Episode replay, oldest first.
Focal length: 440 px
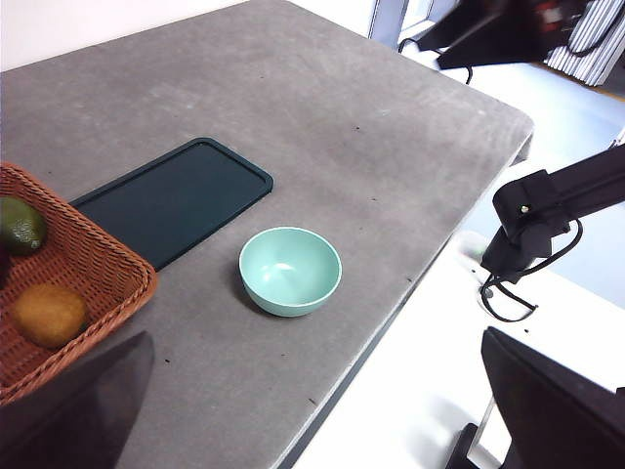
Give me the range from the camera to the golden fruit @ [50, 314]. ~42.8 cm
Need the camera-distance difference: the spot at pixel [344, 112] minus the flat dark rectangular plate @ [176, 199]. ~24.5 cm
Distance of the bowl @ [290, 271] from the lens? ~57.0 cm
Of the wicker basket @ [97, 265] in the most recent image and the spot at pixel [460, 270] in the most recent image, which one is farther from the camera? The spot at pixel [460, 270] in the most recent image
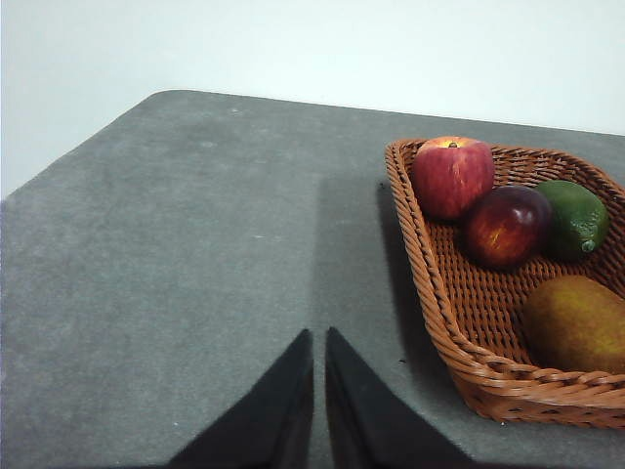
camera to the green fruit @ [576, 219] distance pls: ~33.7 cm
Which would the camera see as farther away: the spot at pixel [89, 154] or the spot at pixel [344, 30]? The spot at pixel [344, 30]
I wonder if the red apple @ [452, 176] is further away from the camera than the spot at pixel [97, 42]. No
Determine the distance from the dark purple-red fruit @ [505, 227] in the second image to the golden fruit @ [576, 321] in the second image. ~9.2 cm
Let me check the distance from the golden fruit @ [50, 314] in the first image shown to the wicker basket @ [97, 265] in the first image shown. ~8.5 cm
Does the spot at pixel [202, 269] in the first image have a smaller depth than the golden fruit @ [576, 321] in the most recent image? No
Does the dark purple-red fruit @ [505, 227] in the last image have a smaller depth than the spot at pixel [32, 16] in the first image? Yes
